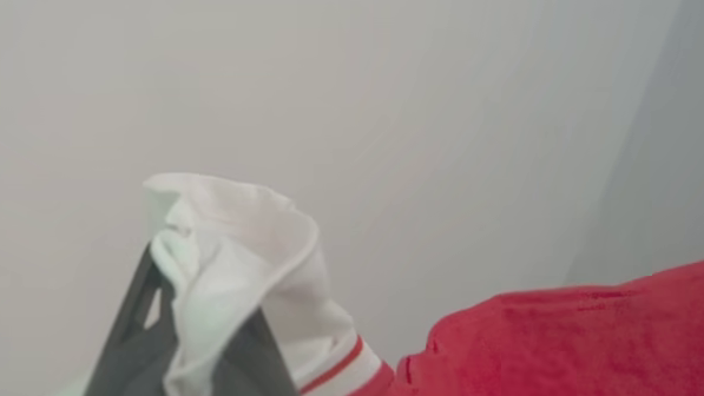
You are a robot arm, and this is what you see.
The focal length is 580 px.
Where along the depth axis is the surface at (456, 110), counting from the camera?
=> About 52.3 cm.
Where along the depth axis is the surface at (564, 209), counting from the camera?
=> About 63.3 cm.
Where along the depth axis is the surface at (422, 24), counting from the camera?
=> About 47.6 cm.
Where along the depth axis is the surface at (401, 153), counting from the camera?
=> About 51.2 cm.
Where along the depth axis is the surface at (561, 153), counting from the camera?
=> About 60.1 cm.
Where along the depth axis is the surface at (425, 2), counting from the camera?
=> About 47.0 cm.
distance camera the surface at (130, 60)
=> About 37.2 cm.
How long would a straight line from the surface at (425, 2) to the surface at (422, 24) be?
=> About 1.6 cm.
